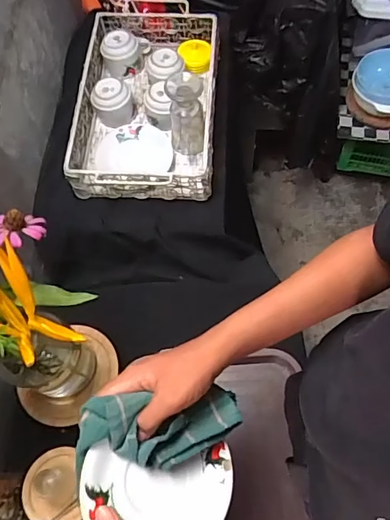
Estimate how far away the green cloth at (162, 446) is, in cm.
43.3
